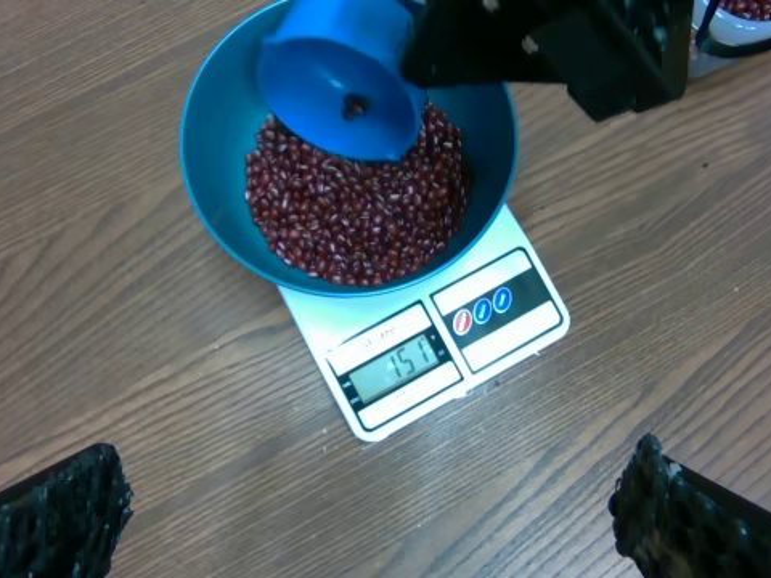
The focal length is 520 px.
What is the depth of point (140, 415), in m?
0.328
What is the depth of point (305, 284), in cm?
28.1
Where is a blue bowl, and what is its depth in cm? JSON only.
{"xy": [227, 109], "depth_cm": 28.9}
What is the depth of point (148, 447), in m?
0.324
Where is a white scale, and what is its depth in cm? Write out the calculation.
Pixel: (413, 344)
Edges: (321, 368), (537, 256)
Size in pixels = √((537 − 321)² + (368 − 256)²) = 243 px
Actual size ≈ 15.3 cm
Distance from the camera = focal length × actual size / size in pixels = 520 × 15.3 / 243 = 32.7 cm
